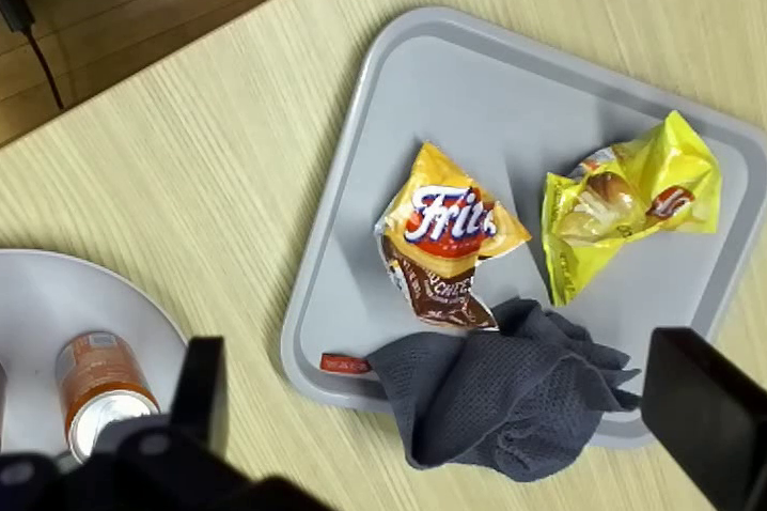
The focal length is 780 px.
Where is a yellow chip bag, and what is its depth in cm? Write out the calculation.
Location: (641, 189)
Endpoints: (543, 244), (716, 160)
Apparent size = √((716 - 543)² + (244 - 160)²) = 192 px
Real size ≈ 14.7 cm
Depth = focal length × real size / apparent size = 780 × 14.7 / 192 = 59.7 cm
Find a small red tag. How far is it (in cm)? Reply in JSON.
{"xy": [338, 362], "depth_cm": 62.0}
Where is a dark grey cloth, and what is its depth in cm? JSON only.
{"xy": [503, 395], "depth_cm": 59.8}
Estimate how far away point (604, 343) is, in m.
0.704
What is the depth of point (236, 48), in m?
0.524
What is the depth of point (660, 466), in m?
0.771
